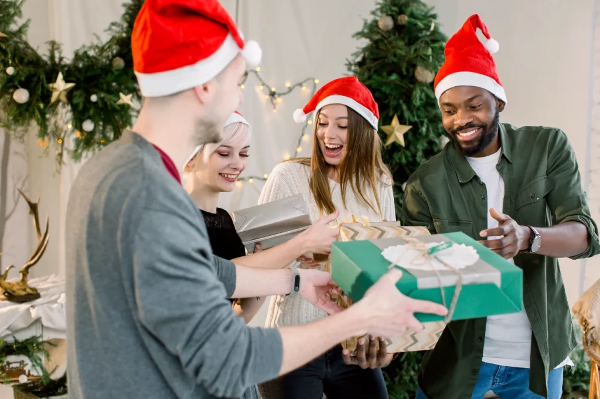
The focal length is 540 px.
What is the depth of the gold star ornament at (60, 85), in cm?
338.3
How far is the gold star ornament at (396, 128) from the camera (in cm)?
324.4
